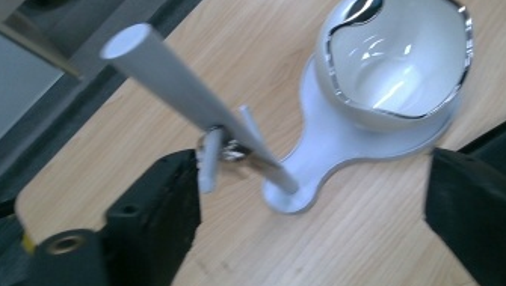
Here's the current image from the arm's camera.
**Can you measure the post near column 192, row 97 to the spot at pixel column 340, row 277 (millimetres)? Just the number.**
242

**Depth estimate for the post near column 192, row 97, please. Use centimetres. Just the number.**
14.9

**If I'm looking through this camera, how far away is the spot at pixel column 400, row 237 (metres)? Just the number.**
0.297

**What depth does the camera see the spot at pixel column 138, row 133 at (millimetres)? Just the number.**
447

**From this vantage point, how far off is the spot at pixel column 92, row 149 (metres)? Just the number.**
0.463

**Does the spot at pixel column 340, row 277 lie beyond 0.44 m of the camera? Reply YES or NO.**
NO

